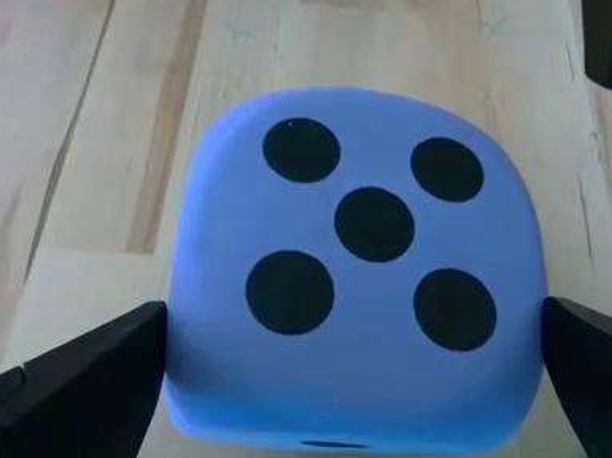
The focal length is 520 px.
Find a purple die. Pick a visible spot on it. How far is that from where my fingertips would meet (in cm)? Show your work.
Where the fingertips would meet: pixel (358, 320), depth: about 11.0 cm
Purple die: pixel (355, 272), depth: about 10.3 cm
Ahead = object depth - fingertip depth = 10.3 - 11.0 = -0.7 cm
Right of the fingertips: about -0.1 cm
Down from the fingertips: about -1.1 cm
Distance = sqrt(ahead^2 + right^2 + down^2) = sqrt((-0.7)^2 + (-0.1)^2 + (-1.1)^2) = 1.3 cm
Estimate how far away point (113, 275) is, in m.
0.188
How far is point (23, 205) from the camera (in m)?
0.199
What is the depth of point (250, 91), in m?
0.225
